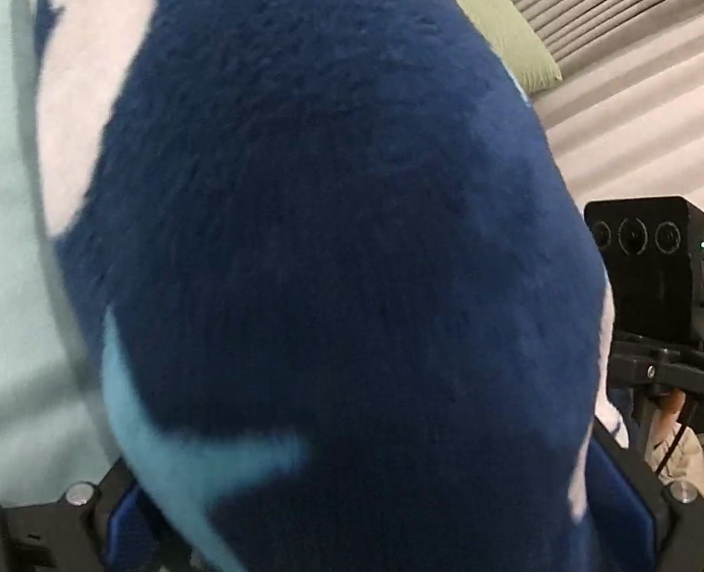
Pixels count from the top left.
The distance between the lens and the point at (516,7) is 85.4 cm.
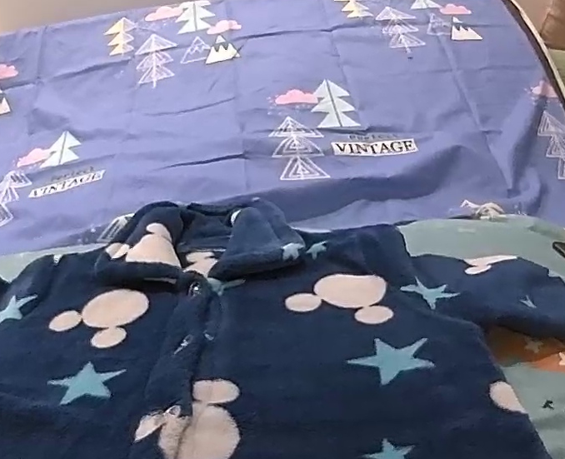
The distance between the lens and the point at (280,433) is 26.0 cm.
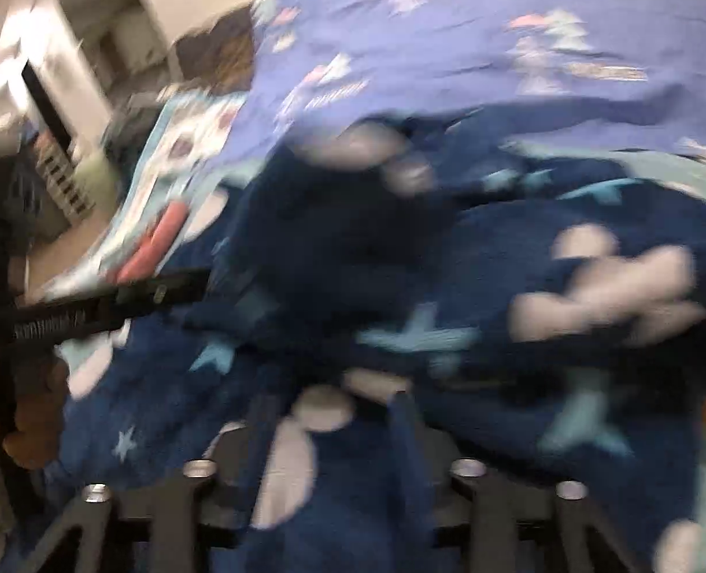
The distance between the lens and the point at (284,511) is 12.1 cm.
